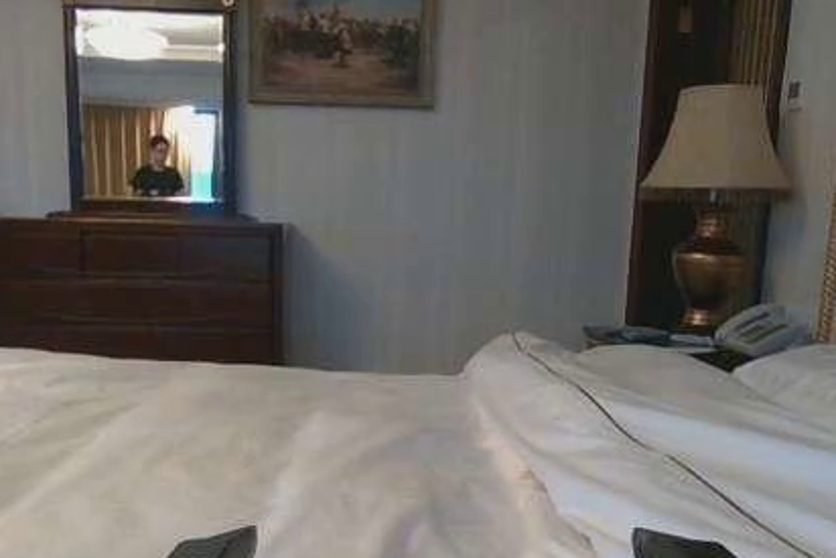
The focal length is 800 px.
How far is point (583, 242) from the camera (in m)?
3.657
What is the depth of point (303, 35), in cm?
338.1
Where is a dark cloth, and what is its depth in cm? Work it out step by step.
Pixel: (163, 181)
Edges: (130, 180), (183, 180)
Size in the image = 183 - 130 = 53 px
True size ≈ 22.6 cm
Depth = focal length × true size / size in the image = 800 × 22.6 / 53 = 341.1 cm
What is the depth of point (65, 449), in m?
1.034
